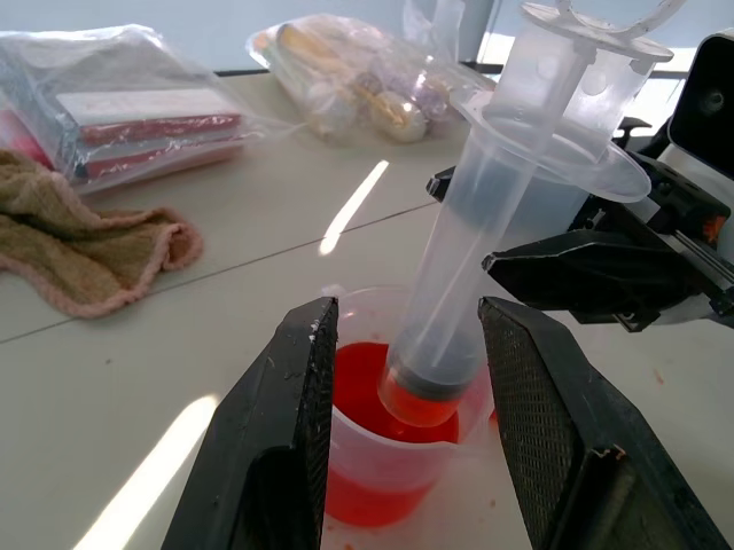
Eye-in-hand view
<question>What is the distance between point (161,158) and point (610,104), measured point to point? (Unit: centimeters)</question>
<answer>That's roughly 39.6 cm.</answer>
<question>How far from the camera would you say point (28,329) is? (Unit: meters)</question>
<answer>0.304 m or so.</answer>
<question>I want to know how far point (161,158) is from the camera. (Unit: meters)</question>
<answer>Approximately 0.415 m.</answer>
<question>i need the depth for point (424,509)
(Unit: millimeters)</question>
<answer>The camera is 259 mm from point (424,509).</answer>
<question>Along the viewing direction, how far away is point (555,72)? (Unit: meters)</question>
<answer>Around 0.110 m.</answer>
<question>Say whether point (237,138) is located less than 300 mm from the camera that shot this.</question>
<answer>no</answer>
